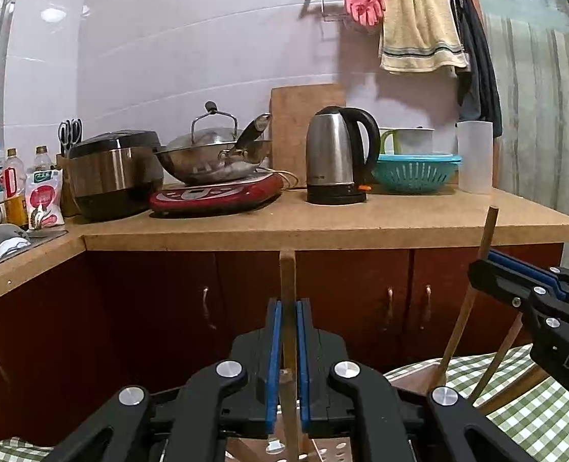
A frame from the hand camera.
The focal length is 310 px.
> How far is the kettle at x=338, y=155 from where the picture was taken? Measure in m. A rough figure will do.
About 0.71 m.
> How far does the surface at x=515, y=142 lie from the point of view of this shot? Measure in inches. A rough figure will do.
It's roughly 45 in from the lens.
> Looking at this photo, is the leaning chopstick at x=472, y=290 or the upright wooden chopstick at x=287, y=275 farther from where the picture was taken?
The leaning chopstick.
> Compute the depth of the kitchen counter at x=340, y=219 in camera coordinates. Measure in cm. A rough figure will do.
Its depth is about 59 cm.
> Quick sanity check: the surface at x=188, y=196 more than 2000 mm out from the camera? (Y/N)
N
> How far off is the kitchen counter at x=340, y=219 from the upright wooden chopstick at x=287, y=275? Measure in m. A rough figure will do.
0.49 m
